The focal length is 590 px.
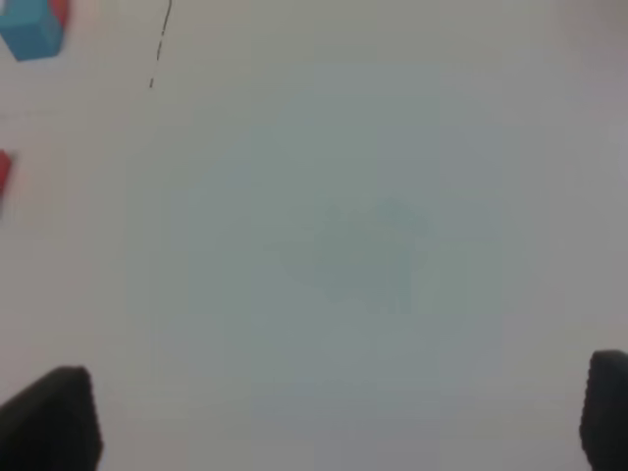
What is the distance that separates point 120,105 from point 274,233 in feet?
0.680

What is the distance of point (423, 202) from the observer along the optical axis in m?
0.441

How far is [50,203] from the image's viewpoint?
0.474 meters

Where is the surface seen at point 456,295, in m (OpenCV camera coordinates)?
(0.097, 0.038, 0.395)

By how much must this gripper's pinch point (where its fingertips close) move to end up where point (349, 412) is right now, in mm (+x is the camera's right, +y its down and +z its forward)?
(18, 74, 237)

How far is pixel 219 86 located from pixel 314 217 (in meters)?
0.175

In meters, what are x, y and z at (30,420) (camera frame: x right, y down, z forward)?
(-0.045, 0.029, 0.095)

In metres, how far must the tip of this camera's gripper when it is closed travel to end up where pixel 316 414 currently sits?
0.250

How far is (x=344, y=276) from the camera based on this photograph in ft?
1.349

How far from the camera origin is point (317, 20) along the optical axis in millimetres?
577

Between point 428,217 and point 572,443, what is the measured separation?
0.174 metres

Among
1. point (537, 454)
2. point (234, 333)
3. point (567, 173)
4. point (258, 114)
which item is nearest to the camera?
point (537, 454)

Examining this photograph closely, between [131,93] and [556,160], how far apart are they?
0.367 m

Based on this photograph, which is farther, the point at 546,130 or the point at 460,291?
the point at 546,130

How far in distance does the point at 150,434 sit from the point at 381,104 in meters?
0.315

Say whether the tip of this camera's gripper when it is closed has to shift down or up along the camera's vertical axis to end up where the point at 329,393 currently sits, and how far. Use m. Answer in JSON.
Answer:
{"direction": "down", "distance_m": 0.064}

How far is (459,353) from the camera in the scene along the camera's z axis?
0.372 meters

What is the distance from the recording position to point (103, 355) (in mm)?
393

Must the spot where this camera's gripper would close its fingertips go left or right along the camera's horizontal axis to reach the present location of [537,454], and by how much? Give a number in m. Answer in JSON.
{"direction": "right", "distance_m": 0.121}

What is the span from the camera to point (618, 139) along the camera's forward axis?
0.459 metres

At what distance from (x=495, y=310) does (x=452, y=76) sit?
8.97 inches

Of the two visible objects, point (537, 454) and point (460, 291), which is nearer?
point (537, 454)

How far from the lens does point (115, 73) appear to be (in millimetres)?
558

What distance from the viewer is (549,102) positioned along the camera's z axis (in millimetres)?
487

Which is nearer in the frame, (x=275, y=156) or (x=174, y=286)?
(x=174, y=286)

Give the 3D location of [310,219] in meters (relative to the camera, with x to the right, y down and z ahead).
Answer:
(-0.001, -0.015, 0.442)

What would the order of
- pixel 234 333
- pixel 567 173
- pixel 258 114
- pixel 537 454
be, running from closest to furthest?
pixel 537 454
pixel 234 333
pixel 567 173
pixel 258 114
